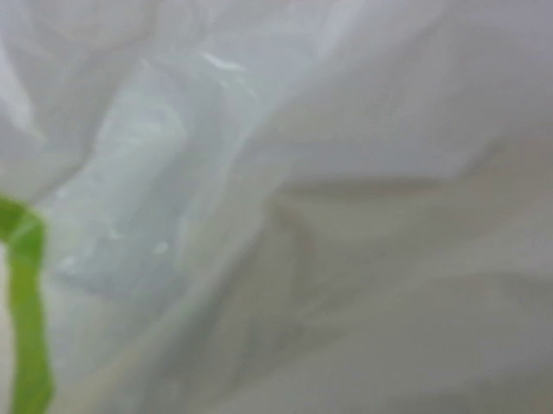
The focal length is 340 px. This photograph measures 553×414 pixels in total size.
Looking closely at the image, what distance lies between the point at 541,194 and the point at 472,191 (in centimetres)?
3.5

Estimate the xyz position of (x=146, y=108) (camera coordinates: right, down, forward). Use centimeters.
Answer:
(-7.6, -5.9, 20.0)

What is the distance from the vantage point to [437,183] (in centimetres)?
19.0

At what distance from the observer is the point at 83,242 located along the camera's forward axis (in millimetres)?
182

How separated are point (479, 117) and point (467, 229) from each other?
68mm

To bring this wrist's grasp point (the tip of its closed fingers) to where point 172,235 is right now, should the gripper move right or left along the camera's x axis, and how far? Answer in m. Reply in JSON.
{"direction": "left", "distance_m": 0.055}

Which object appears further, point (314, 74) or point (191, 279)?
point (314, 74)

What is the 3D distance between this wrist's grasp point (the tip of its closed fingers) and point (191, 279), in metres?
0.051

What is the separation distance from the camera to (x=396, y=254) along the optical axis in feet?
0.602

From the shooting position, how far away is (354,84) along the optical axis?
0.202m

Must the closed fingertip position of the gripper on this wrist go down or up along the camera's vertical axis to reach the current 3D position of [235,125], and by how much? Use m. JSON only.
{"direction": "up", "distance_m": 0.070}

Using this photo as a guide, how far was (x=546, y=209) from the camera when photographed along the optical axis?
18.1 cm

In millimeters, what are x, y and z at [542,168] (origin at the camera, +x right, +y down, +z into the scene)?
(149, -22, 187)

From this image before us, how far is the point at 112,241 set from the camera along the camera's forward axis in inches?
7.21

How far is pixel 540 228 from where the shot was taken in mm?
180

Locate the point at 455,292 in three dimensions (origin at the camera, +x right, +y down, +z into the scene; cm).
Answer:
(9.4, 4.4, 17.4)

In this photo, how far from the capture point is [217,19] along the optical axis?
0.204m

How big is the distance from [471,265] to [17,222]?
0.812ft

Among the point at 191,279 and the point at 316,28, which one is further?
the point at 316,28

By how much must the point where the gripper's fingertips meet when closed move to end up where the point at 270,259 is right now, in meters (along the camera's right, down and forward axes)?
(-0.001, 0.007, 0.034)

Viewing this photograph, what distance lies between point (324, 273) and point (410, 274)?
0.151 feet

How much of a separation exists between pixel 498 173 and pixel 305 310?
13.5 centimetres

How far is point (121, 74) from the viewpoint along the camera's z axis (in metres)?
0.201

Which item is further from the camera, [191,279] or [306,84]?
[306,84]

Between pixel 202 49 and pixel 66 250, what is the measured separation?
139 millimetres
